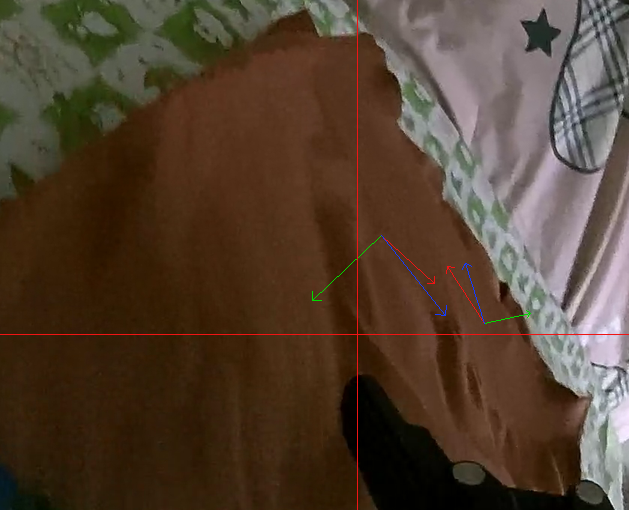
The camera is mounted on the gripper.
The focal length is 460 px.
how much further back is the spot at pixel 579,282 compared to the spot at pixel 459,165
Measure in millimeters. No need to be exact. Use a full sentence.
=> The front-to-back separation from the spot at pixel 459,165 back to the spot at pixel 579,282 is 124mm.
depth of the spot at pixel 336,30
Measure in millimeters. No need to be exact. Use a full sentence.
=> In this image, the depth of the spot at pixel 336,30 is roughly 340mm.
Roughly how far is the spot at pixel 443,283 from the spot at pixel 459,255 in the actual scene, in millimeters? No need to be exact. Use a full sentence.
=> distance from the spot at pixel 443,283 to the spot at pixel 459,255 is roughly 45mm
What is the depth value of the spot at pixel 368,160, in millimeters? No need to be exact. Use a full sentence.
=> Relative to the camera, the spot at pixel 368,160 sits at a depth of 252mm.
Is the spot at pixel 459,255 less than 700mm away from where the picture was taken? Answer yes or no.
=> yes
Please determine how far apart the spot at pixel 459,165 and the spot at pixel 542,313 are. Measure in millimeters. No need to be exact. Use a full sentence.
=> A straight line from the spot at pixel 459,165 to the spot at pixel 542,313 would be 227mm long.
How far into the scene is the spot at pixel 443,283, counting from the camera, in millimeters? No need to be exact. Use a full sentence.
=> The spot at pixel 443,283 is at a depth of 287mm.
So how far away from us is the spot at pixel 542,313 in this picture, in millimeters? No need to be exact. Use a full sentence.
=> The range from the camera to the spot at pixel 542,313 is 520mm.
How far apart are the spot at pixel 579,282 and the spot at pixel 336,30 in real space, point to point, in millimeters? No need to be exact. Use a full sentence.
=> The spot at pixel 579,282 and the spot at pixel 336,30 are 452mm apart.
